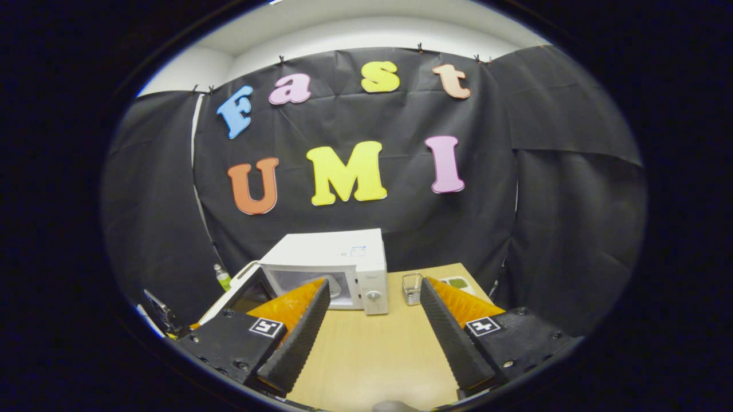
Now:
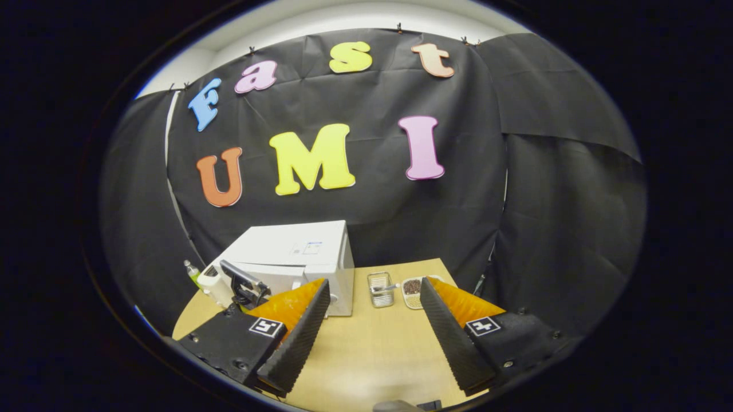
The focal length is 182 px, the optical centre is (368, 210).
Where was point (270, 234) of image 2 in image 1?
[308, 241]
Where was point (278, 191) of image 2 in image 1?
[314, 201]
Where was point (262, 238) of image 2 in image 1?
[301, 244]
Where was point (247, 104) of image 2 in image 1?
[283, 116]
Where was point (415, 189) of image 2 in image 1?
[439, 201]
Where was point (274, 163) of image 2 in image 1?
[311, 175]
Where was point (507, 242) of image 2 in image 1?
[519, 247]
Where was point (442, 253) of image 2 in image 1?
[462, 258]
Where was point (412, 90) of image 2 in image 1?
[435, 111]
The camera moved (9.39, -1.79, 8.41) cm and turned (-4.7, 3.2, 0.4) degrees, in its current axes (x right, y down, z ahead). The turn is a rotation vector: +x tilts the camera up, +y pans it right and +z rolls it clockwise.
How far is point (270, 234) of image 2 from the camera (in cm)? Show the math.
Match in image 1: (308, 241)
Lens distortion: too large to triangulate
Depth by eye ≈ 60.5 cm
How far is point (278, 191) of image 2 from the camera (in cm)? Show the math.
Match in image 1: (314, 201)
Lens distortion: too large to triangulate
Depth by eye ≈ 74.6 cm
